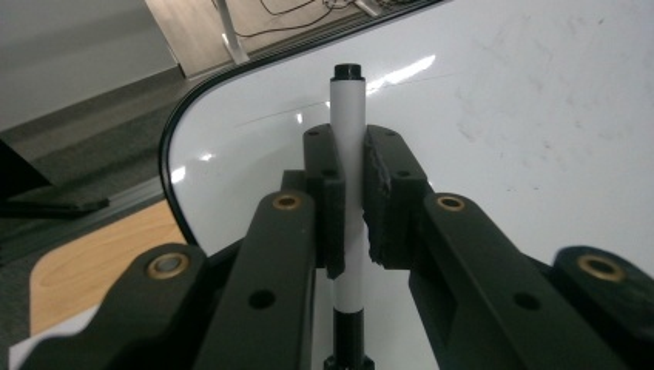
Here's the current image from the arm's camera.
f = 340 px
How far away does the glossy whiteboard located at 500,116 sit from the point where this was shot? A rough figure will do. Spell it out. fourteen centimetres
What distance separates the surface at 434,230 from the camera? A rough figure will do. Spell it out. seven centimetres
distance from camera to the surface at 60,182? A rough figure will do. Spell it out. one hundred seventeen centimetres
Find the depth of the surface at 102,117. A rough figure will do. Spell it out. one hundred thirty-five centimetres
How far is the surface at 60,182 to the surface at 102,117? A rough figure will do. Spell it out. thirty-two centimetres
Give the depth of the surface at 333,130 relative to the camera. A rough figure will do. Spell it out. ten centimetres
